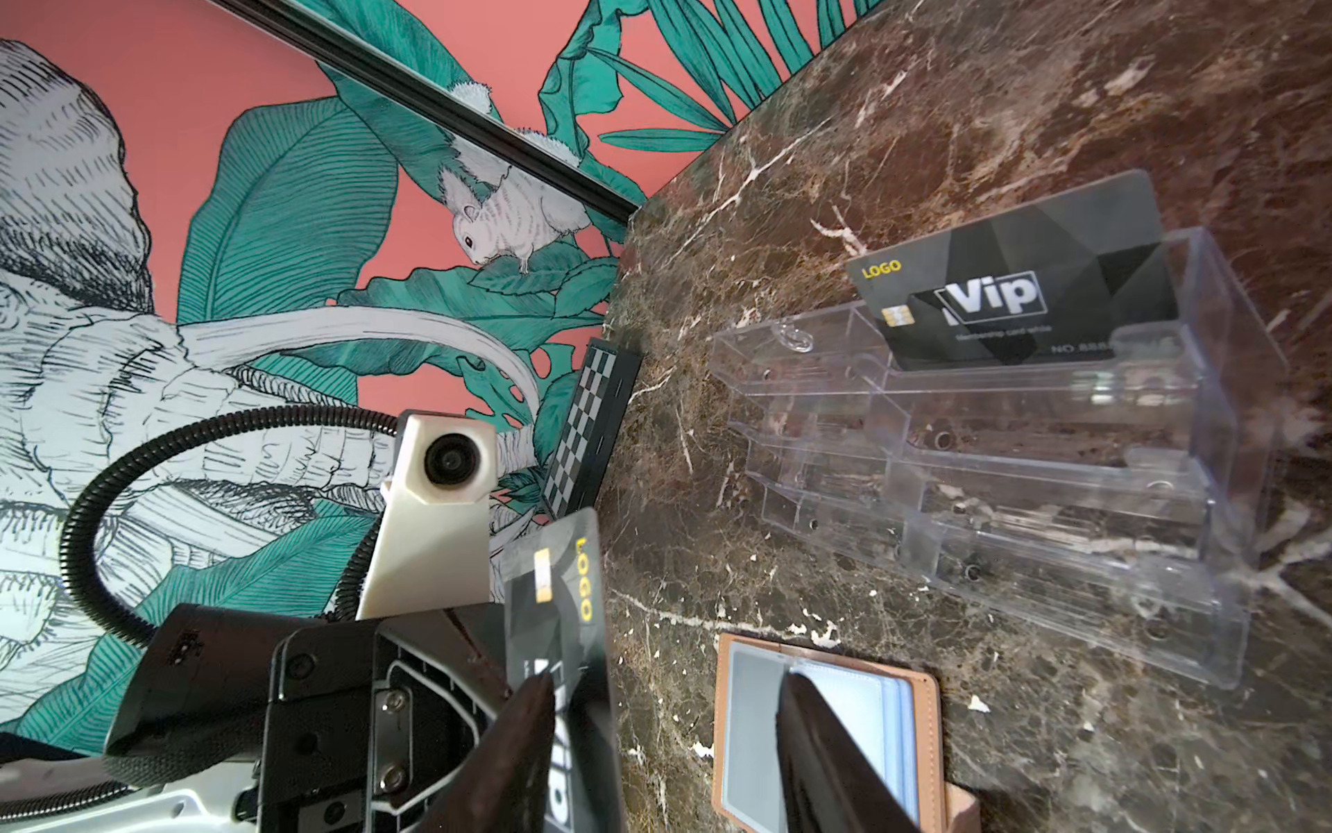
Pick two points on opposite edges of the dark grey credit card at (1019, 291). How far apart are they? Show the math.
Actual span: about 5.1 cm
Endpoints: (995, 214), (1041, 361)
Span in the image = sqrt((1041 - 995)^2 + (361 - 214)^2) = 154 px
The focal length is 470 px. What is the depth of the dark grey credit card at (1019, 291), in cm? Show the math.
Depth = focal length * actual span / span in the image = 470 * 5.1 / 154 = 15.6 cm
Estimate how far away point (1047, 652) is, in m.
0.19
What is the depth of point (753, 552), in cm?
35.2
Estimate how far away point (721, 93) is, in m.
0.55
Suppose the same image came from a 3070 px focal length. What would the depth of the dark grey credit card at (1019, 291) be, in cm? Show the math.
Depth = focal length * actual span / span in the image = 3070 * 5.1 / 154 = 101.7 cm
